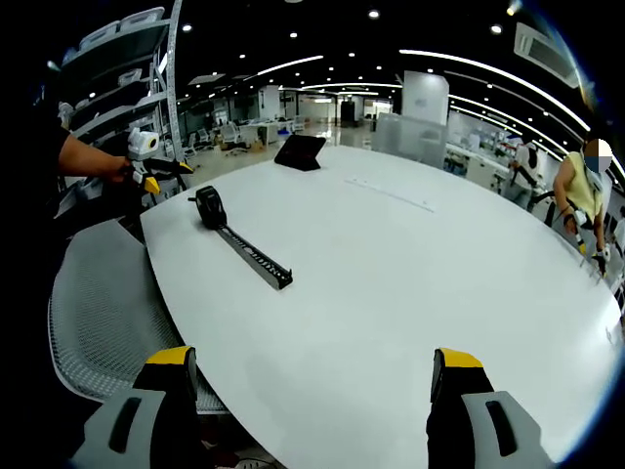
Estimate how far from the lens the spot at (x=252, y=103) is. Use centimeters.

It's about 504.3 centimeters away.

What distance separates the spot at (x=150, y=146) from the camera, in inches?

Close to 12.7 inches.

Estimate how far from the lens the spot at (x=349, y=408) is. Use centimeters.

Roughly 15.8 centimeters.

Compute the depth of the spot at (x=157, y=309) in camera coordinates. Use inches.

10.2 inches.

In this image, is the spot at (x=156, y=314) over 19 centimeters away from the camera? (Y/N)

Y

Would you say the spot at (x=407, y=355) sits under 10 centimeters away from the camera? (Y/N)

N

